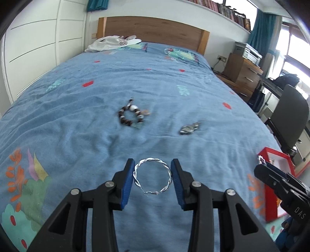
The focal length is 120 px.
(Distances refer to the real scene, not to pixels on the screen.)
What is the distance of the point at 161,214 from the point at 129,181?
9.5cm

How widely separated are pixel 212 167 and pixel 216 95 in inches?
16.45

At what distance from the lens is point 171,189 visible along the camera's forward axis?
6.46 inches

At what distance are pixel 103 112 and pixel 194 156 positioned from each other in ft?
0.720

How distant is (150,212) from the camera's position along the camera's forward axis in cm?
13.7

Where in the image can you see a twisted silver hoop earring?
(153,175)

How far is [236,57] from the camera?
3.911ft

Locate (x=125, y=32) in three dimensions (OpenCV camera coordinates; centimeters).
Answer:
(-37.9, -132.9, 117.3)

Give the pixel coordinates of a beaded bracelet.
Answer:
(131, 117)

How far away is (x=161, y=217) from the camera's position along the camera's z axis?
0.437 feet

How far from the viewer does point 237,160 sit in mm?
221

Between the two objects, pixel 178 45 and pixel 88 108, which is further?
pixel 178 45

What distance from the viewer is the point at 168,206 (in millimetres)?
145

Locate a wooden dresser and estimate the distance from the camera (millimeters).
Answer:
(242, 76), 1201 millimeters

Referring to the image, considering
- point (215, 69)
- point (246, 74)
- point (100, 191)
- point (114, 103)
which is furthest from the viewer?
point (215, 69)

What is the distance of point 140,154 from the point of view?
201 mm

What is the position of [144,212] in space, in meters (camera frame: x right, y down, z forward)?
(-0.012, 0.114, 0.136)

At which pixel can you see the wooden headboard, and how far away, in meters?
(155, 33), 1.195 meters

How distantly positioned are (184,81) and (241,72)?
54.72 inches

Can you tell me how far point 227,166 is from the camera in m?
0.206

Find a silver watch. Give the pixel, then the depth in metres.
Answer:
[189,129], 0.265 metres

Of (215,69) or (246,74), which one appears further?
(215,69)
